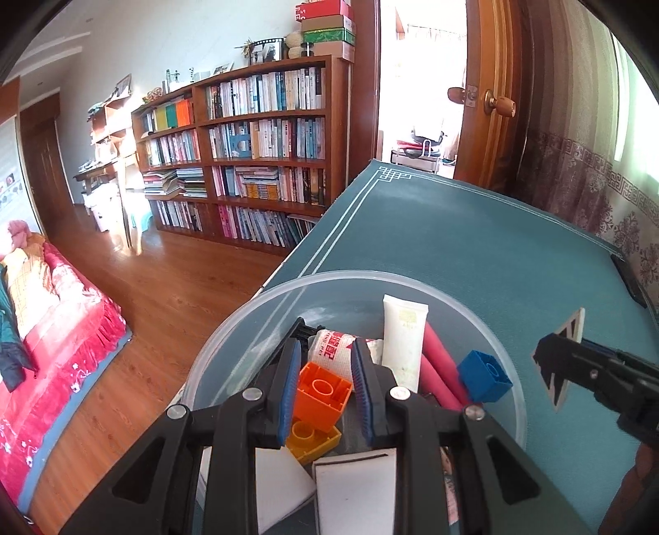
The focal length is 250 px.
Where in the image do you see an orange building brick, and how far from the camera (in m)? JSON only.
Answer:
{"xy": [323, 391], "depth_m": 0.132}

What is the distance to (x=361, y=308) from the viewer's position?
0.206 metres

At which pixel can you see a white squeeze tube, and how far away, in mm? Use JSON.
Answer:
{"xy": [401, 341], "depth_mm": 159}

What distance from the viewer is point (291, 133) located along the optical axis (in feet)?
3.448

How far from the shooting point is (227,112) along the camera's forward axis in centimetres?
106.3

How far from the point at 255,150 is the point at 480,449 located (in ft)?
4.527

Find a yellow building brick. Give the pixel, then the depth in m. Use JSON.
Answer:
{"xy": [312, 438], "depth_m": 0.120}

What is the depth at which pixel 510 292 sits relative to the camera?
23.2 centimetres

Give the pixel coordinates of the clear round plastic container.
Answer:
(486, 325)

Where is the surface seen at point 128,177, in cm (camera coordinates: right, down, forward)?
(-163.2, -86.7, 149.3)

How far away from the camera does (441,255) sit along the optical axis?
280 millimetres

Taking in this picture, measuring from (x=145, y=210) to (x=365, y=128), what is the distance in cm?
189.6

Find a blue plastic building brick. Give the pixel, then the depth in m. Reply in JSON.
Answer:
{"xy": [484, 377], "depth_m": 0.124}

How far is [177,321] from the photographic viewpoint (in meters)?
1.076

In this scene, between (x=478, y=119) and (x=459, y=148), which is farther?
(x=459, y=148)

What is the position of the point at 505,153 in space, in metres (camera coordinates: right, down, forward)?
(0.620, -0.440, 0.619)

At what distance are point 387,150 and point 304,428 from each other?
10.083 feet

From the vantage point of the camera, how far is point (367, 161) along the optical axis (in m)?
1.159

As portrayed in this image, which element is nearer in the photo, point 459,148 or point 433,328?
point 433,328

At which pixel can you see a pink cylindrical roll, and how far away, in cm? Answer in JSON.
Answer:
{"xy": [439, 370], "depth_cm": 16.3}

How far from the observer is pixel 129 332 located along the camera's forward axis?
36.52 inches

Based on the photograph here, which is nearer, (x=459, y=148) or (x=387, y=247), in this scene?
(x=387, y=247)

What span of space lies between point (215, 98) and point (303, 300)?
1.430m
